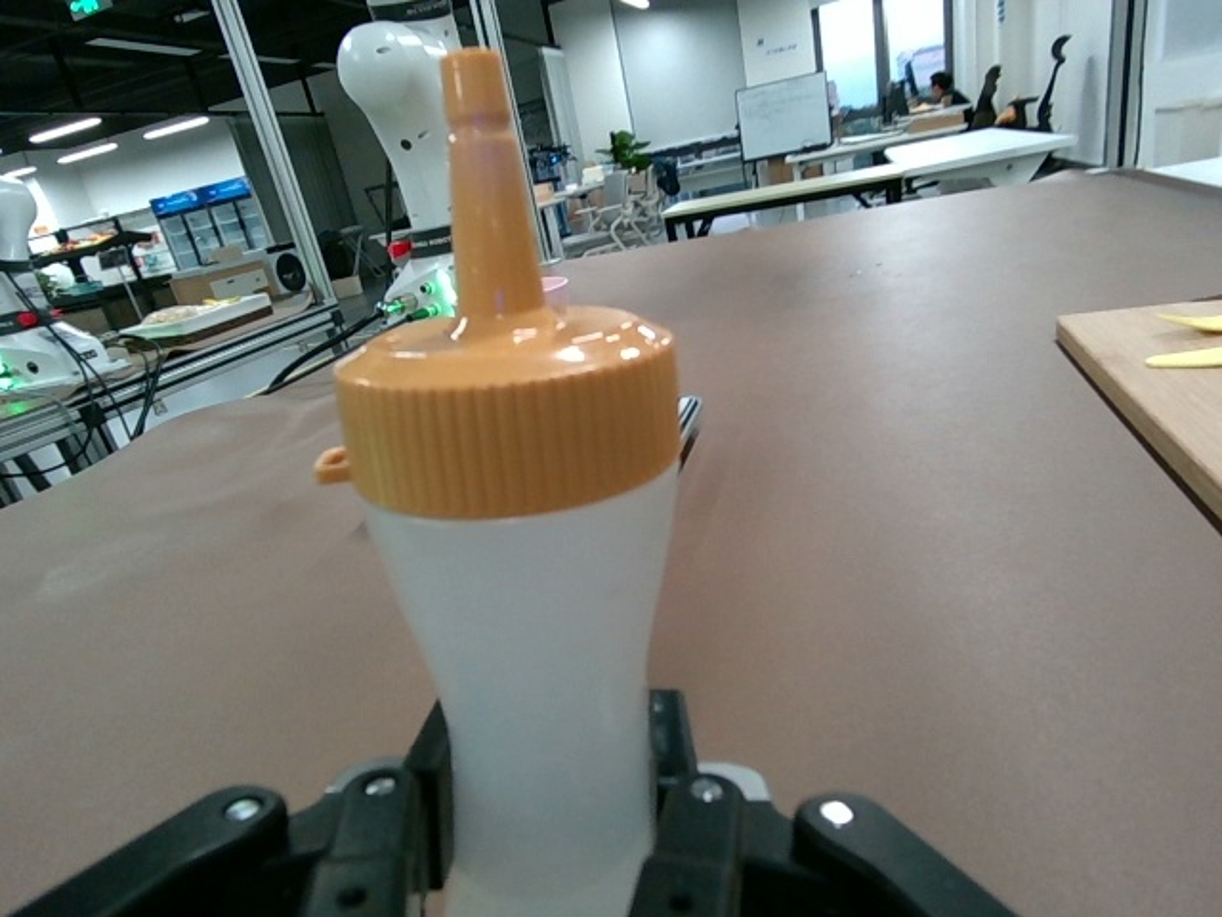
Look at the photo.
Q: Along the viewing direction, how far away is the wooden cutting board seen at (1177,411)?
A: 36.8 cm or so.
